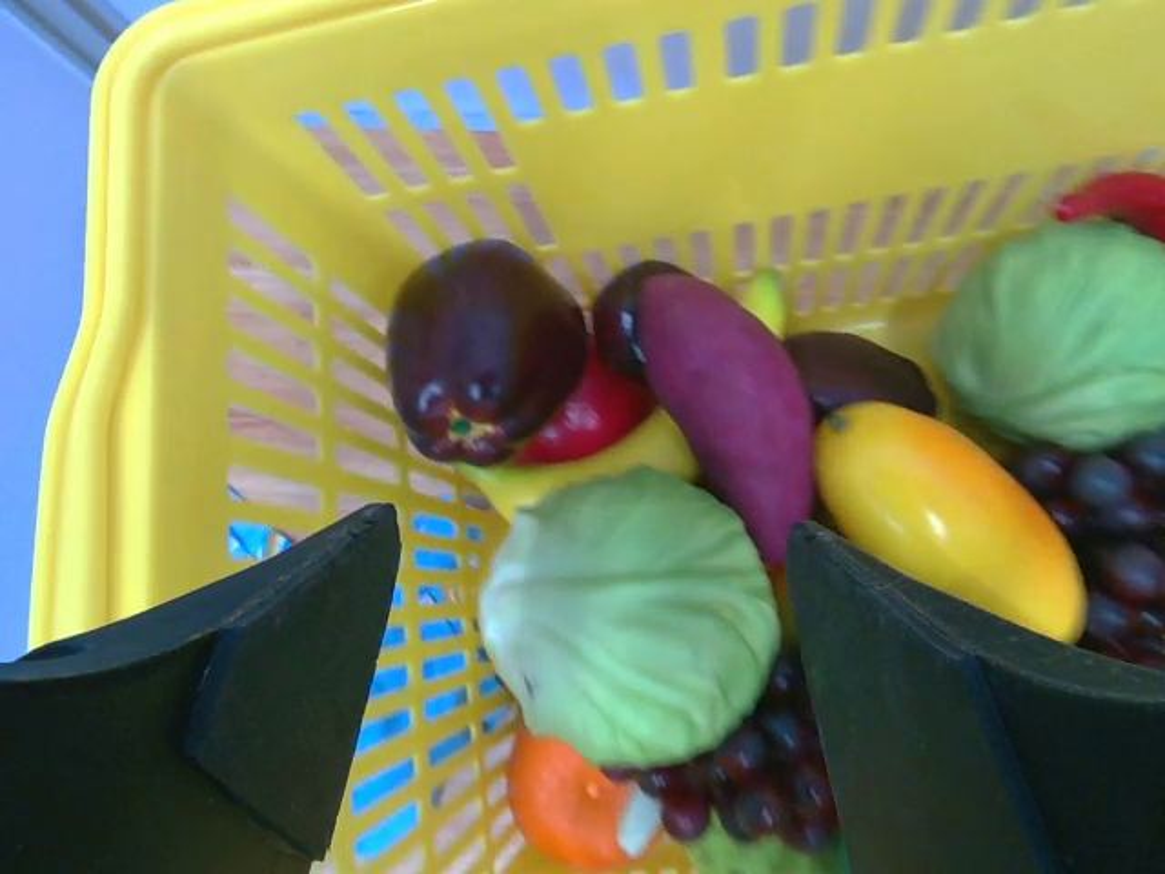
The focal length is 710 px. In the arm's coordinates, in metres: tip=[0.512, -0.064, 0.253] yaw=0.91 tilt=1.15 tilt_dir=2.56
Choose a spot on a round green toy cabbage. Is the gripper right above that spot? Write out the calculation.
Round green toy cabbage: pixel (628, 610)
Where the gripper would land: (629, 565)
Offset right in the picture: about 0.000 m
Offset up in the picture: about -0.014 m
Picture right, in the arm's axes = (cos(yaw), sin(yaw)) = (cos(0.91), sin(0.91)) = (0.614, 0.790)
Picture up, in the arm's axes = (-sin(yaw), cos(yaw)) = (-0.790, 0.614)
Move = offset right * picture right + offset up * picture up = 0.000 * (0.614, 0.790) + (-0.014) * (-0.790, 0.614) = (0.011, -0.009) m
New position = tip + move = (0.512, -0.064) + (0.011, -0.009) = (0.523, -0.073) m
Distance to move = sqrt(0.011^2 + (-0.009)^2) = 0.014 m
Lined up (within 0.02 m)? 0.014 < 0.02, so yes
